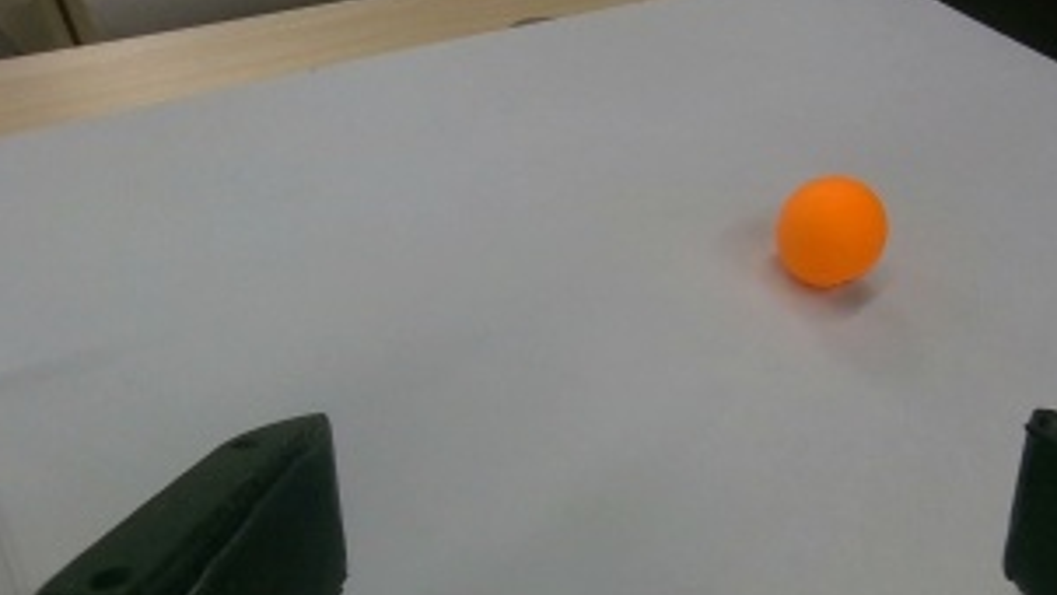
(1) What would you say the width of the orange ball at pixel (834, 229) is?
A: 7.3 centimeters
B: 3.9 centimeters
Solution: B
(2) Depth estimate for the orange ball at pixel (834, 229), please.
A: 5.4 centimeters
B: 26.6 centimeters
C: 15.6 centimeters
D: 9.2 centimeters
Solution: B
